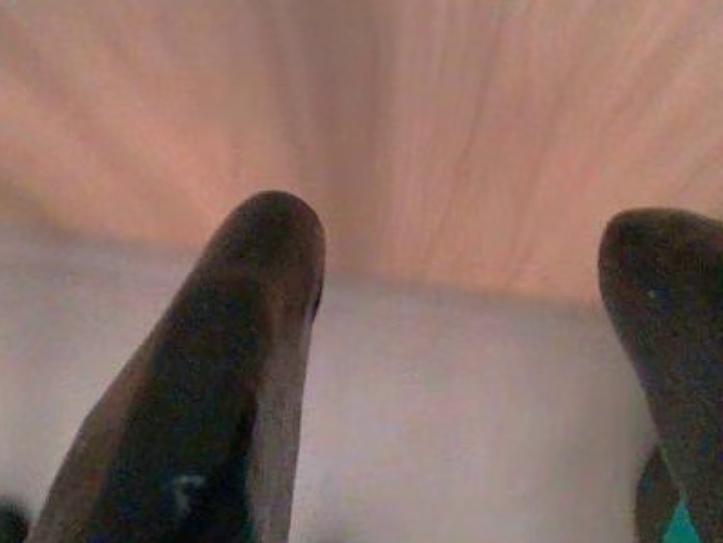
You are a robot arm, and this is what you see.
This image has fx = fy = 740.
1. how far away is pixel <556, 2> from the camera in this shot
237 mm
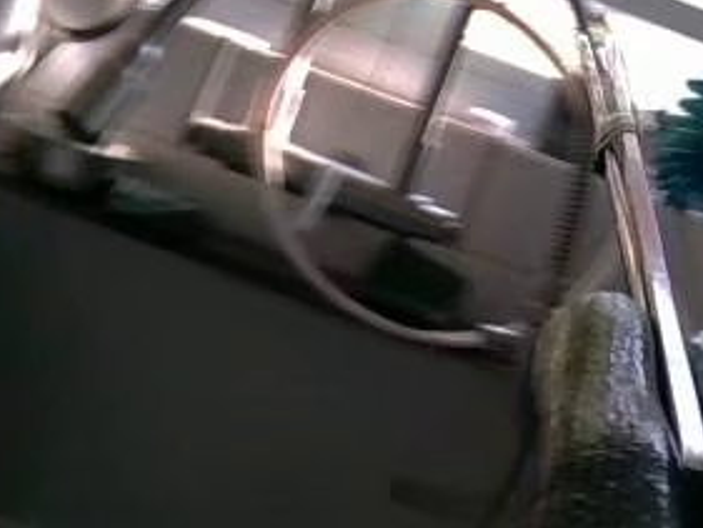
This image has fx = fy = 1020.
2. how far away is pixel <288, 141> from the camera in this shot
686 mm
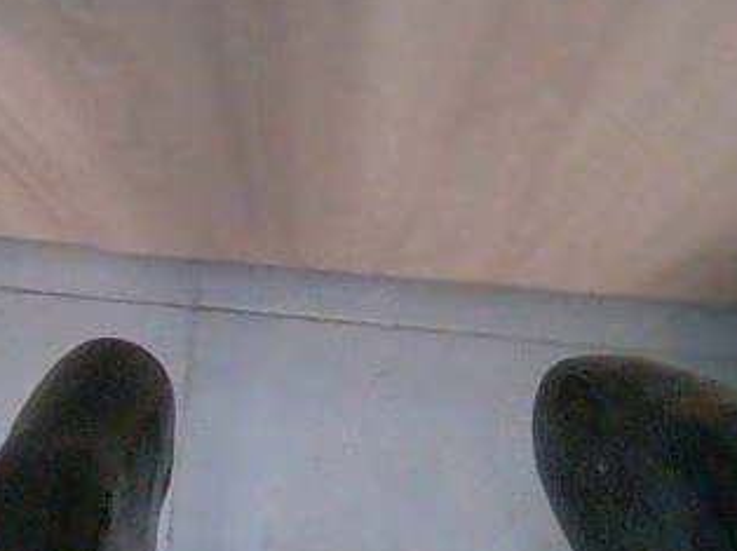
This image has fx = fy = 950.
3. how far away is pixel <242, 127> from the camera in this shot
409 mm
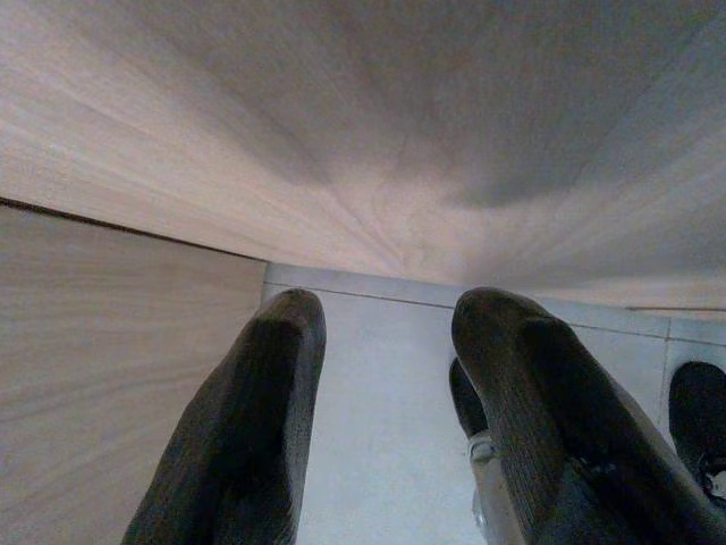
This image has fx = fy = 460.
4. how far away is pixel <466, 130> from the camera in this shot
74 mm
